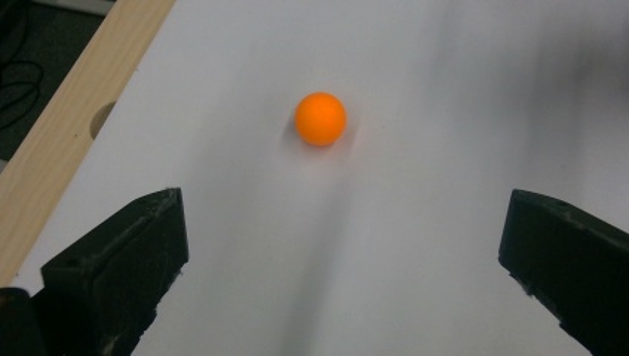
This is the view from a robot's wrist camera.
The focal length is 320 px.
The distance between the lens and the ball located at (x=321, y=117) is 23.5 centimeters.
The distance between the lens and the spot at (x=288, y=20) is 31.2 centimeters.
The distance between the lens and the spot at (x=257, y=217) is 25.1 centimeters.
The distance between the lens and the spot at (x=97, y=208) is 26.7 centimeters.
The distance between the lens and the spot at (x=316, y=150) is 26.5 centimeters.
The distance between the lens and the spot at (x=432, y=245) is 23.2 centimeters.
